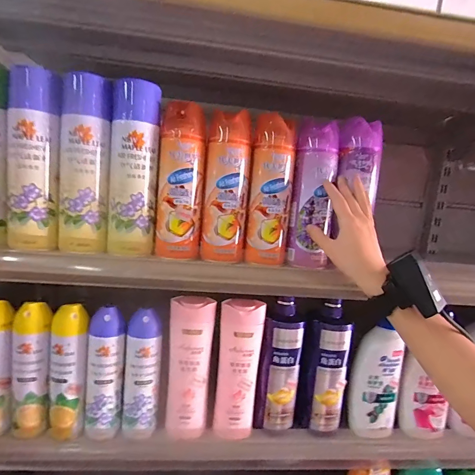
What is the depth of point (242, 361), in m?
0.49
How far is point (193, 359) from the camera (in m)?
0.48
